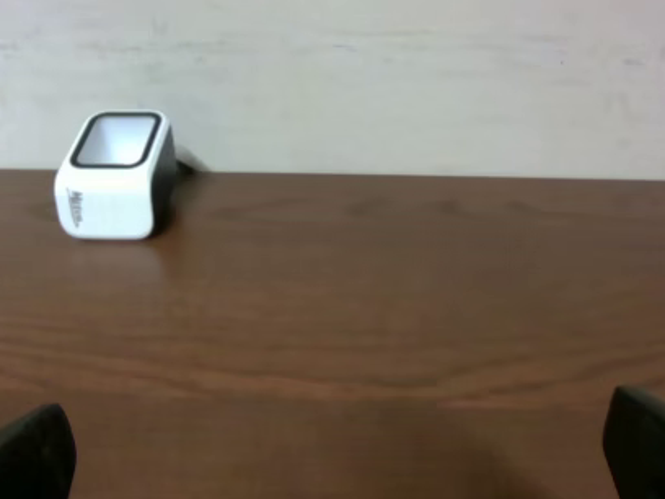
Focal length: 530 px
pixel x=246, y=201 or pixel x=207, y=494 in front ... Pixel x=207, y=494.
pixel x=427, y=90 or pixel x=36, y=260 in front ... Pixel x=36, y=260.
pixel x=184, y=439 or pixel x=85, y=207 in front ... Pixel x=184, y=439.
pixel x=463, y=234 depth value ... 486 mm.
pixel x=427, y=90 to pixel x=85, y=207 straight line ... 354 mm.
